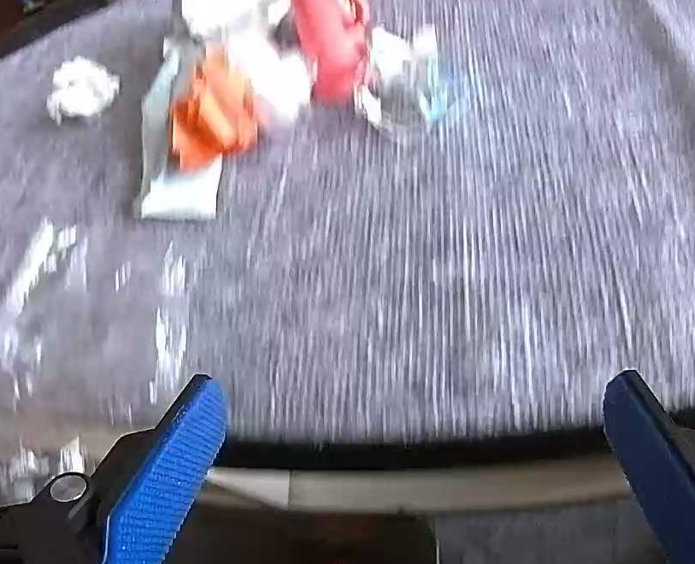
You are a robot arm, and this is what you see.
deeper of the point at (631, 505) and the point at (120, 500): the point at (631, 505)
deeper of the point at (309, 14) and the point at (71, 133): the point at (71, 133)
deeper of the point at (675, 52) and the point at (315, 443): the point at (675, 52)
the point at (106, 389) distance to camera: 0.193 m
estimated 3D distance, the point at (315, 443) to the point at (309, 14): 0.172 m
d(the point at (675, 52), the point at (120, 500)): 0.269 m
